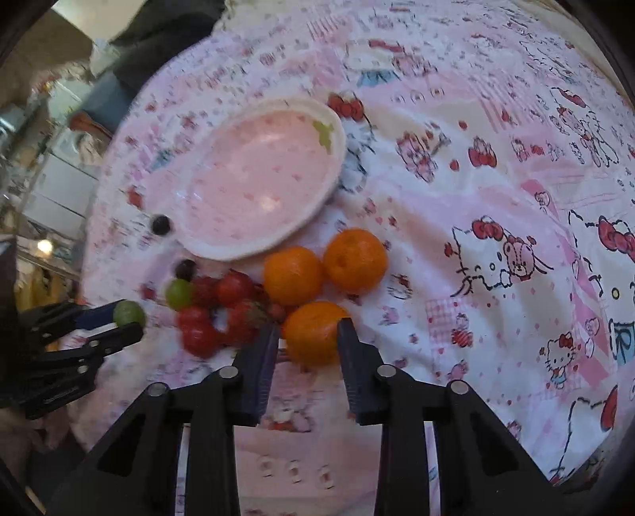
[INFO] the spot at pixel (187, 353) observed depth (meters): 0.186
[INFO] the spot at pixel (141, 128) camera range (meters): 0.344
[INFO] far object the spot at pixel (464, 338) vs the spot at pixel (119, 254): spot at pixel (119, 254)
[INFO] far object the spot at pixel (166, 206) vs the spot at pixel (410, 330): spot at pixel (166, 206)
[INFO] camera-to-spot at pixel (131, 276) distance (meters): 0.244
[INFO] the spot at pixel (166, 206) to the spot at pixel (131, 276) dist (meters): 0.100
